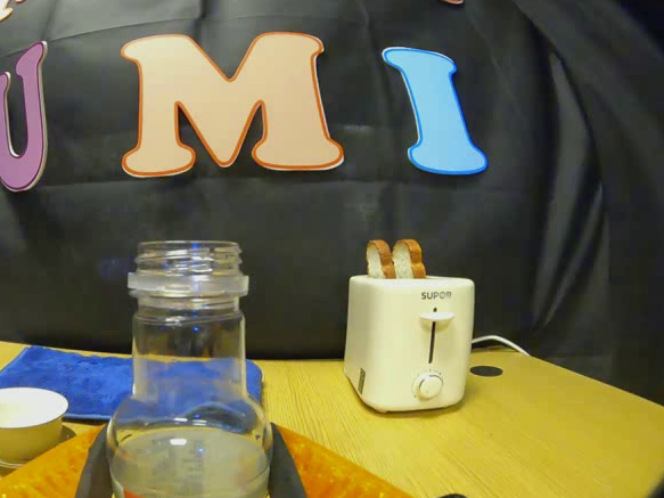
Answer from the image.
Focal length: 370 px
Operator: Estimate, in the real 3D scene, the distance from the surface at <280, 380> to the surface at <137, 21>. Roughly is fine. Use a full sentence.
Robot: The straight-line distance between the surface at <280, 380> and the surface at <137, 21> is 82 cm.
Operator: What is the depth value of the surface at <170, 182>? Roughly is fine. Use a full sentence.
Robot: The estimated depth of the surface at <170, 182> from the camera is 55 cm.
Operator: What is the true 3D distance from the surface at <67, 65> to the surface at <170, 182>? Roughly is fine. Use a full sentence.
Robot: The surface at <170, 182> lies at a distance from the surface at <67, 65> of about 39 cm.
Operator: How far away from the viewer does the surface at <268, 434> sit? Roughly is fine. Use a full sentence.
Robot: The depth of the surface at <268, 434> is 11 cm.
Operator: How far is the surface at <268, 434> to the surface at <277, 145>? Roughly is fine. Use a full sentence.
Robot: Between the surface at <268, 434> and the surface at <277, 145>, the distance is 54 cm.
